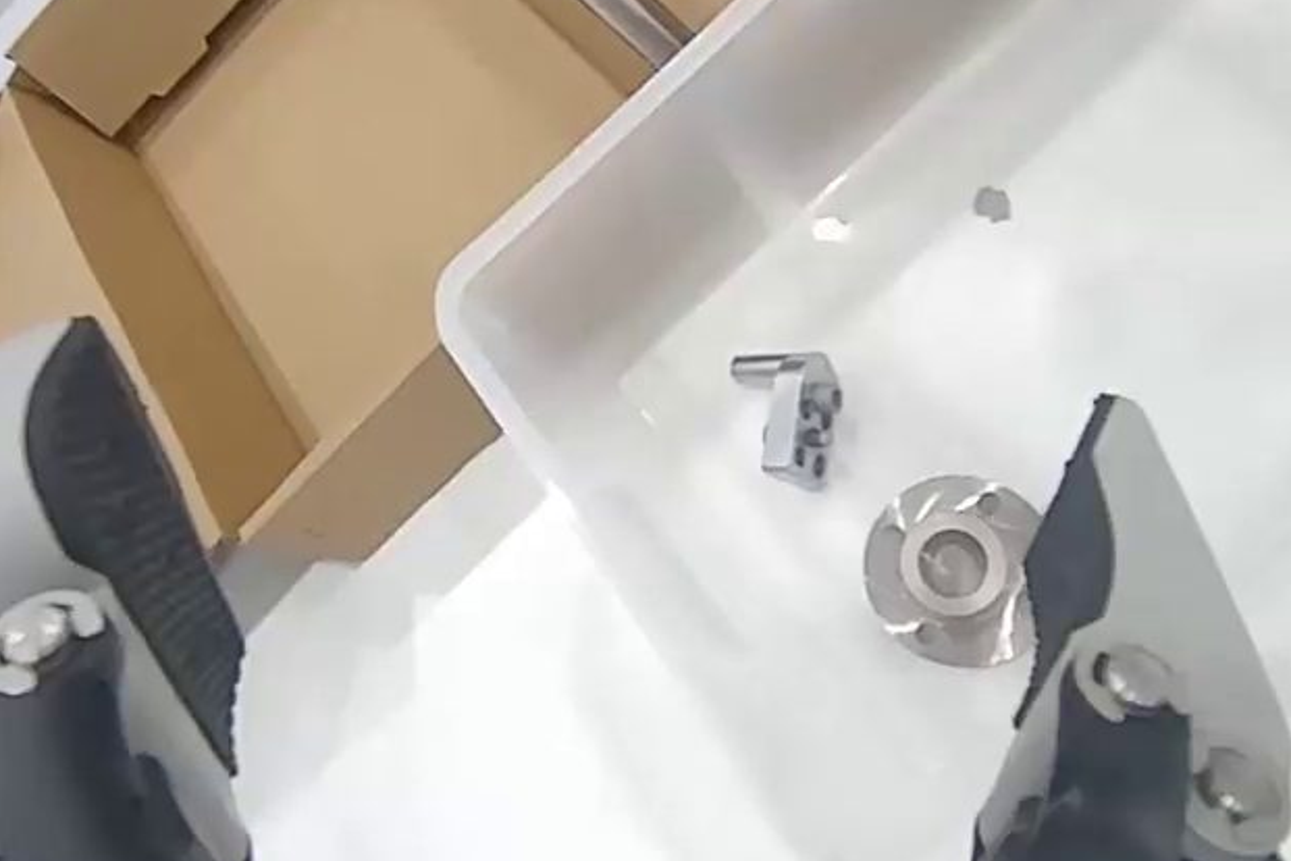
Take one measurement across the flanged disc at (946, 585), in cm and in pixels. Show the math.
Physical size ≈ 5.5 cm
Endpoints: (939, 664), (958, 475)
Size in the image = √((958 - 939)² + (664 - 475)²) = 190 px
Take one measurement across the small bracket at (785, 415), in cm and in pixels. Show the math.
Physical size ≈ 4.0 cm
Endpoints: (785, 352), (785, 479)
Size in the image = 479 - 352 = 127 px
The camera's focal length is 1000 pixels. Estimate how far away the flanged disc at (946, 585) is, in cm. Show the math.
Depth = focal length × physical size / size in the image = 1000 × 5.5 / 190 = 28.9 cm
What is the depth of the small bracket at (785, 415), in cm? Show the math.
Depth = focal length × physical size / size in the image = 1000 × 4.0 / 127 = 31.5 cm
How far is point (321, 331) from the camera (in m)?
0.43
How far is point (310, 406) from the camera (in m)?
0.42
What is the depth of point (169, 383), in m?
0.39
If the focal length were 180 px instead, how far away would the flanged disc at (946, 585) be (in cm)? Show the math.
Depth = focal length × physical size / size in the image = 180 × 5.5 / 190 = 5.2 cm
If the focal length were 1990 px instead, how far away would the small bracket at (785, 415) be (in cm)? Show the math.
Depth = focal length × physical size / size in the image = 1990 × 4.0 / 127 = 62.7 cm
